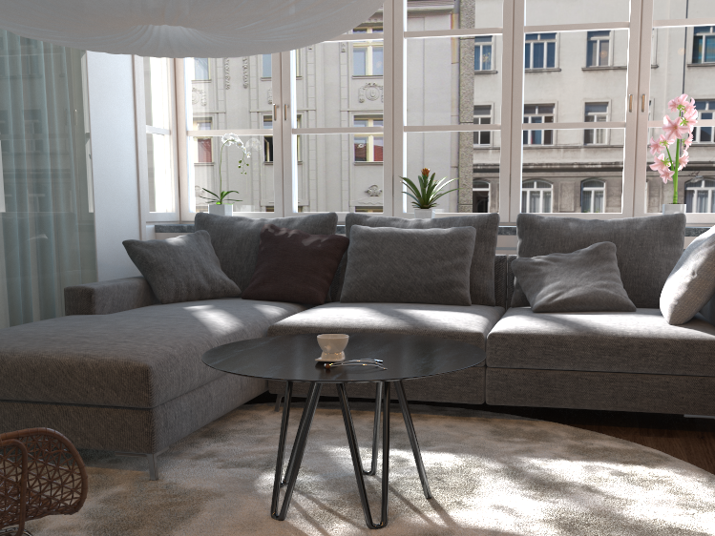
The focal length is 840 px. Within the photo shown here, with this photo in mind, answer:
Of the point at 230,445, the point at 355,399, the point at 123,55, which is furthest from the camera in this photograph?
the point at 123,55

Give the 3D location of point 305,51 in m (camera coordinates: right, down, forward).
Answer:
(-3.72, -15.70, 63.29)

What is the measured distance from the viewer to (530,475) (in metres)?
2.78

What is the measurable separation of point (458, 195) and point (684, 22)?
5567 cm

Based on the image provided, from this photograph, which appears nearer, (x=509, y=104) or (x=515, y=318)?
(x=515, y=318)

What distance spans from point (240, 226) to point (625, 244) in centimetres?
203

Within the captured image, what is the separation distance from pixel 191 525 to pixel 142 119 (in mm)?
3149

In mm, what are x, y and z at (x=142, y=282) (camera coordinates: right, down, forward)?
(-1068, 77, 4266)

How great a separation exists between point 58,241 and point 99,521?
212cm

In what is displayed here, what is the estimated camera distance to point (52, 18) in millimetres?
2580

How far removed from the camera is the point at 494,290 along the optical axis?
4351mm

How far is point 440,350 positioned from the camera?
2.56 m

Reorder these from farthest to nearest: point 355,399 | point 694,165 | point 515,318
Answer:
point 694,165 → point 355,399 → point 515,318

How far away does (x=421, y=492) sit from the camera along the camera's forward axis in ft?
8.60

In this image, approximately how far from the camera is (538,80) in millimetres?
58163

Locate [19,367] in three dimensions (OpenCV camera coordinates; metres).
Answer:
(-1.13, 0.34, 2.87)

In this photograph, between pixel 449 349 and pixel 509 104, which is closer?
pixel 449 349

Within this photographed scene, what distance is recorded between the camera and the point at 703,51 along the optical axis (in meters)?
53.1

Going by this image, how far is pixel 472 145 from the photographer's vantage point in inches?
2336

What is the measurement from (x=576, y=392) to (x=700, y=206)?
54.5 metres

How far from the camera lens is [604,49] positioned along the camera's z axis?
5608 cm

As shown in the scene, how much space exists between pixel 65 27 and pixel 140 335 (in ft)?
3.58

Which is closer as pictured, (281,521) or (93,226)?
(281,521)
